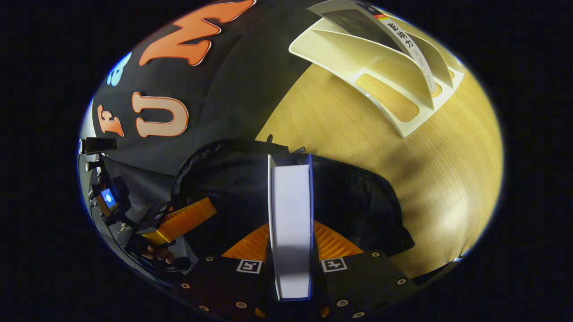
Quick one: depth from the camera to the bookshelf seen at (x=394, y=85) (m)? About 0.177 m.
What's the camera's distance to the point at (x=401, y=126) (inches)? About 7.0 in.
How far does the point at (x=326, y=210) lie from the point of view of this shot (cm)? About 25.4 cm.
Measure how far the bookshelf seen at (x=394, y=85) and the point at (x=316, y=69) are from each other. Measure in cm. About 33.9 cm.
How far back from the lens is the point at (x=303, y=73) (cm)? About 47.8 cm.
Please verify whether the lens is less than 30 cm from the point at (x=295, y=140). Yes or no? No.
